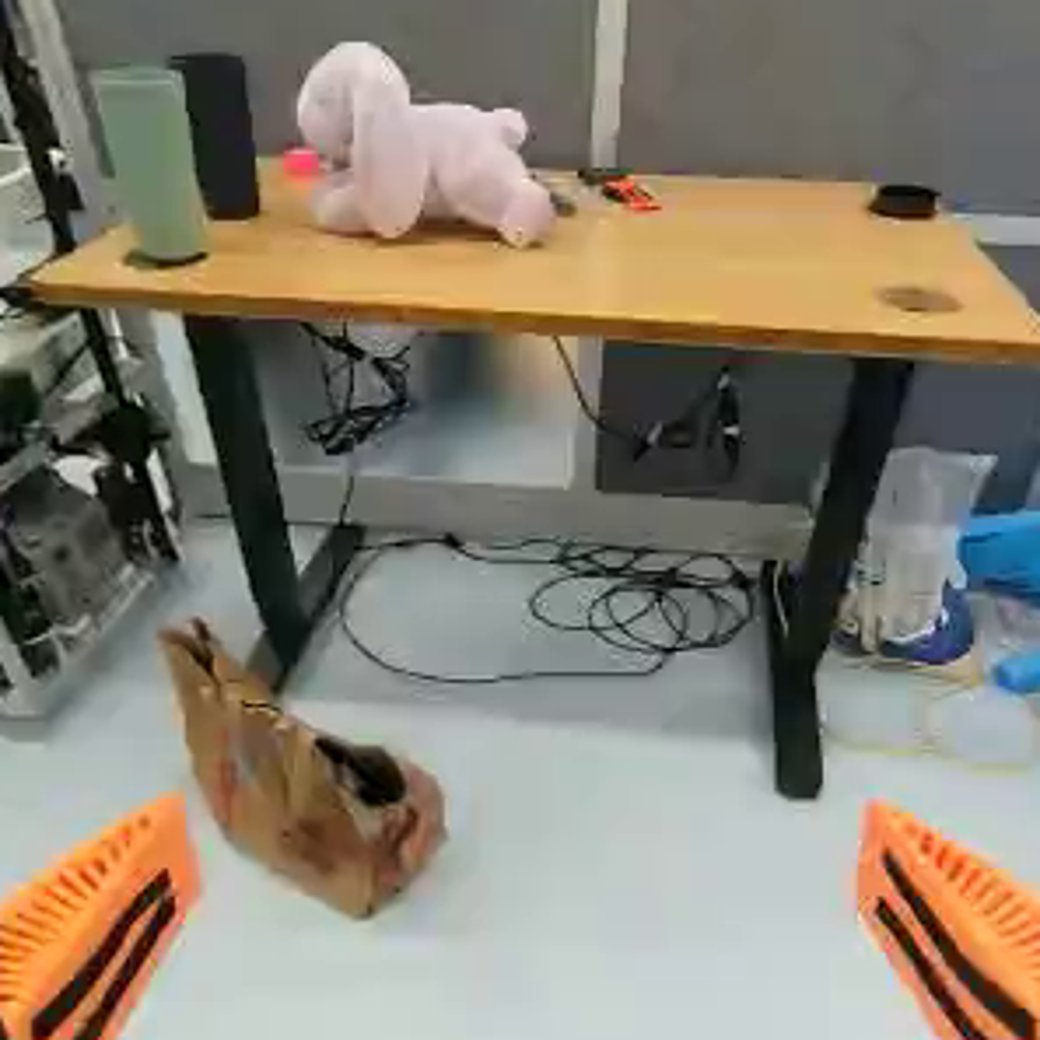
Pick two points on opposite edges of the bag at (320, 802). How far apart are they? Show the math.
Actual span ≈ 37.5 cm
Opposite edges: (176, 706), (420, 870)
Apparent span = √((420 - 176)² + (870 - 706)²) = 294 px
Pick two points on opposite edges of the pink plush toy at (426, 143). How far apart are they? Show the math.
Actual span ≈ 25.2 cm
Opposite edges: (300, 134), (520, 151)
Apparent span = √((520 - 300)² + (151 - 134)²) = 221 px
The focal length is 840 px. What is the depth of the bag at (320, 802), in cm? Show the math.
Depth = focal length · actual span / apparent span = 840 · 37.5 / 294 = 107.1 cm
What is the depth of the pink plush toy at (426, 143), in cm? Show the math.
Depth = focal length · actual span / apparent span = 840 · 25.2 / 221 = 95.8 cm
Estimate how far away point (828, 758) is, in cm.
132.2
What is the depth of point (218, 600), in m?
1.59
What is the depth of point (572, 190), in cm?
117.5
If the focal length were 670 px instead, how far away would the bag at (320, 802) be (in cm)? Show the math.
Depth = focal length · actual span / apparent span = 670 · 37.5 / 294 = 85.5 cm
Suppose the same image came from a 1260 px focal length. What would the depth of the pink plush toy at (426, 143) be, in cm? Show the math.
Depth = focal length · actual span / apparent span = 1260 · 25.2 / 221 = 143.7 cm
